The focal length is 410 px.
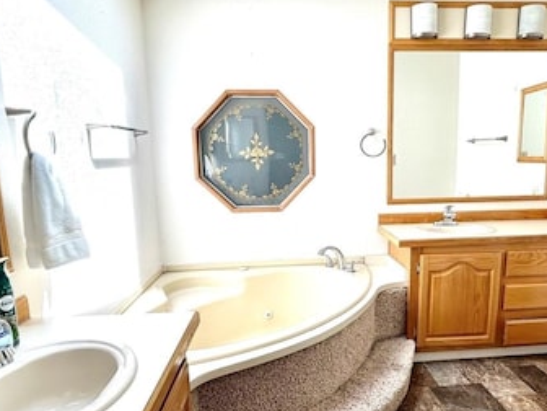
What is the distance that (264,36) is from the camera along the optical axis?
110 inches

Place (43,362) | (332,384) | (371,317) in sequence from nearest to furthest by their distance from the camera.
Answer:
(43,362) < (332,384) < (371,317)

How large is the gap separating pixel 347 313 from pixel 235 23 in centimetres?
199

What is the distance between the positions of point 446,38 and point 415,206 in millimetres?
1149

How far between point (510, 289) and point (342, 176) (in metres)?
1.32

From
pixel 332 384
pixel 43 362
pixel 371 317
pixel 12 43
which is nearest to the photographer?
pixel 43 362

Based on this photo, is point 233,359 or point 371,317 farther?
point 371,317

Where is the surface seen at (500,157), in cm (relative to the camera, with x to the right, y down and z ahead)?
(165, -34, 281)

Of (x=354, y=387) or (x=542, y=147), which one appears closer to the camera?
(x=354, y=387)

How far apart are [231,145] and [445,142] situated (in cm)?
149

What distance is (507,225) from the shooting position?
2.66 meters

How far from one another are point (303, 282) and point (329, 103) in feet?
4.07

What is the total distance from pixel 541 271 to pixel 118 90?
2.68 metres

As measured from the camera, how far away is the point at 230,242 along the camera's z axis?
2.94m

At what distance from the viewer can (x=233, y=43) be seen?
280 centimetres

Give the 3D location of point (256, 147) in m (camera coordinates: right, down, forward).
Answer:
(-0.10, -0.38, 2.86)

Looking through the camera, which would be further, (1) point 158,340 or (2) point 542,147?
(2) point 542,147

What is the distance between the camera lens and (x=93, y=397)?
1.09 metres

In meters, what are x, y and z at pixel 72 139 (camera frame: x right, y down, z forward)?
(-0.81, -0.26, 1.81)

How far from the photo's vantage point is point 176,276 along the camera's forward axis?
9.22ft

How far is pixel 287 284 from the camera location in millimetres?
2800

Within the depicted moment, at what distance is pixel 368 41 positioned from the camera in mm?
2777

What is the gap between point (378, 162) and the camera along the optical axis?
112 inches
